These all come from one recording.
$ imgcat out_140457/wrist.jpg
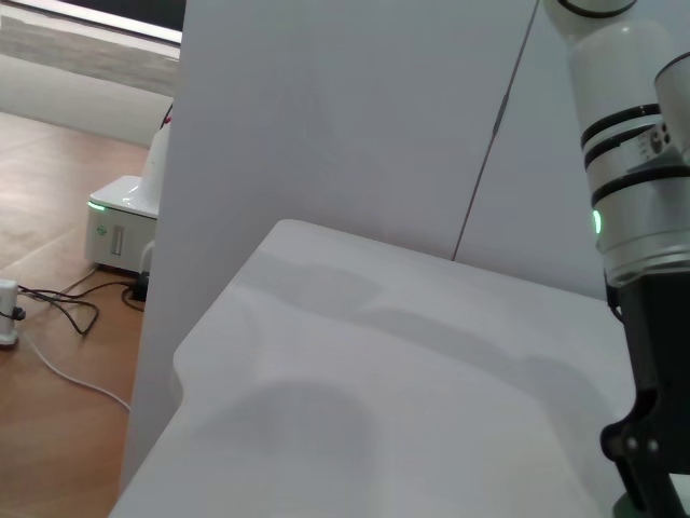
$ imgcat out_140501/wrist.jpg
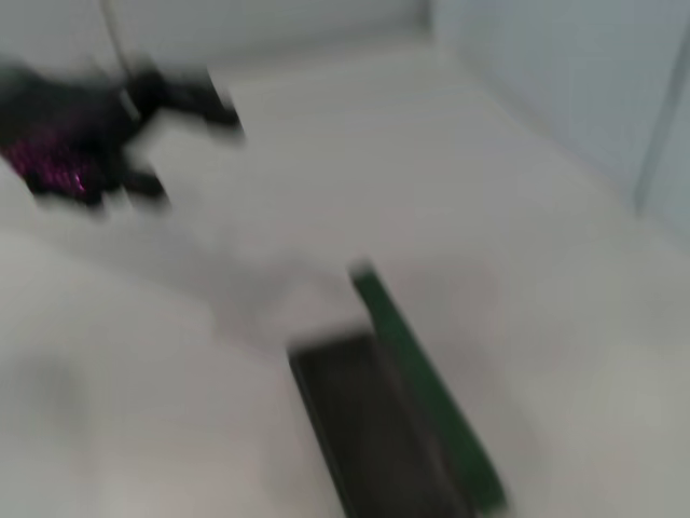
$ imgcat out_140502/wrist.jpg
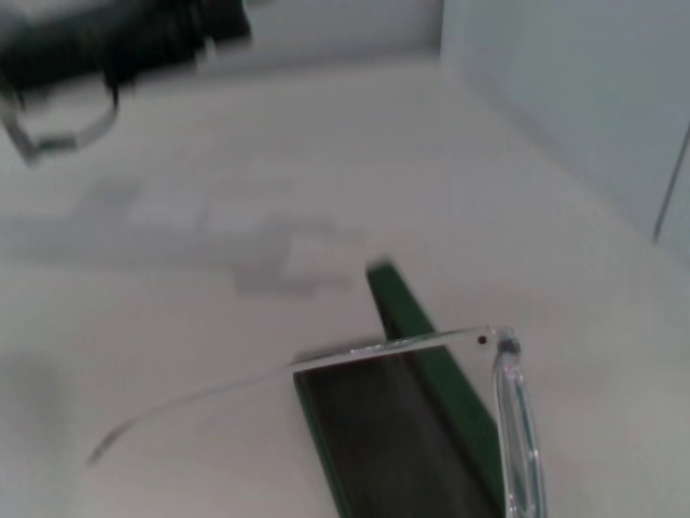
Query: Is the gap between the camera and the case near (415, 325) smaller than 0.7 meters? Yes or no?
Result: Yes.
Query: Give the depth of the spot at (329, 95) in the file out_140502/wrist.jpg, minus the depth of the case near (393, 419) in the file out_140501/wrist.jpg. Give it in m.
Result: 0.324 meters.
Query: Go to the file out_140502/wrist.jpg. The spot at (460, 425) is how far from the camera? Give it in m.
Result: 0.297 meters.
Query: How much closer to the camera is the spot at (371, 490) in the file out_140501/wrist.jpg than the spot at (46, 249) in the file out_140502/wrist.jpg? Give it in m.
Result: 0.135 meters.
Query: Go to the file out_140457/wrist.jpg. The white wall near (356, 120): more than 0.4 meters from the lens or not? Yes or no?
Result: Yes.
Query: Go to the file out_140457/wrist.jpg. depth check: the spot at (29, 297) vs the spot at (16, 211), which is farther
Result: The spot at (16, 211).
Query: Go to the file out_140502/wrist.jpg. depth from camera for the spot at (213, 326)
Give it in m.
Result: 0.448 meters.
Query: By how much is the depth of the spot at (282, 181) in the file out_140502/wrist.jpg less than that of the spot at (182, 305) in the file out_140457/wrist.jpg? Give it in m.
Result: 0.336 meters.
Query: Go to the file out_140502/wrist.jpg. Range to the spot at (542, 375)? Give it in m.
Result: 0.426 meters.
